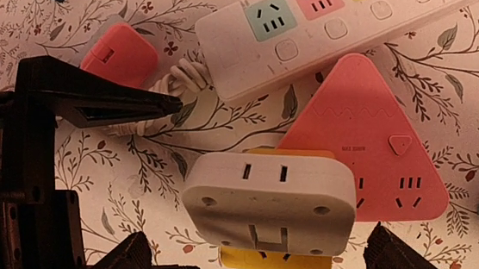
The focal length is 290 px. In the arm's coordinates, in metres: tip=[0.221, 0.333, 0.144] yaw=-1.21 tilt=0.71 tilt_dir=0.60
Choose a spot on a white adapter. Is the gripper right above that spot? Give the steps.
White adapter: at (264, 203)
Where the gripper would land: (266, 239)
Gap right in the image ≈ 0.002 m
Gap up in the image ≈ 0.017 m
Image right, in the arm's axes = (cos(yaw), sin(yaw)) = (cos(-1.21), sin(-1.21)) = (0.353, -0.936)
Image up, in the arm's axes = (-sin(yaw), cos(yaw)) = (0.936, 0.353)
Move = gap right × image right + gap up × image up = 0.002 × (0.353, -0.936) + 0.017 × (0.936, 0.353) = (0.017, 0.004) m
New position = tip + move = (0.221, 0.333) + (0.017, 0.004) = (0.238, 0.337) m
Distance to move = √(0.017² + 0.004²) = 0.017 m
Lined up (within 0.02 m)? 0.017 < 0.02, so yes
